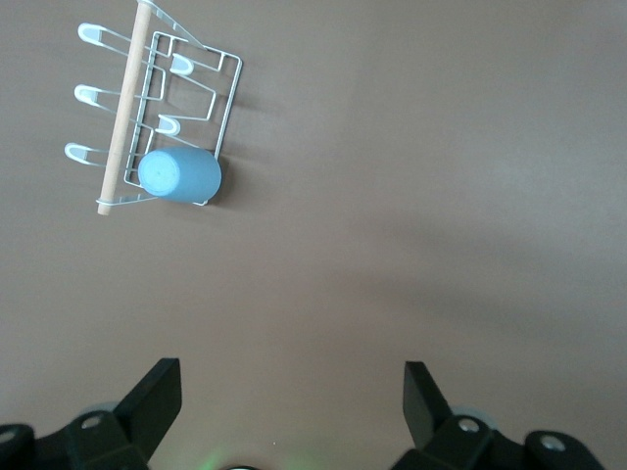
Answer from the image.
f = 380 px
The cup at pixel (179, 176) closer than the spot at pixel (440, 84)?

Yes.

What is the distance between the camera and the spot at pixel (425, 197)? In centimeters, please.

Approx. 58.6 cm.

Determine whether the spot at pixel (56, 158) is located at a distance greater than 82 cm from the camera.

No.

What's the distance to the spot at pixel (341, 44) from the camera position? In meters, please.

Approx. 0.549 m.

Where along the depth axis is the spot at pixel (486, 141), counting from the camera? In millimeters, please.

Approx. 567 mm.

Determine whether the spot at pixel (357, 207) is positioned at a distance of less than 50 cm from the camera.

No.

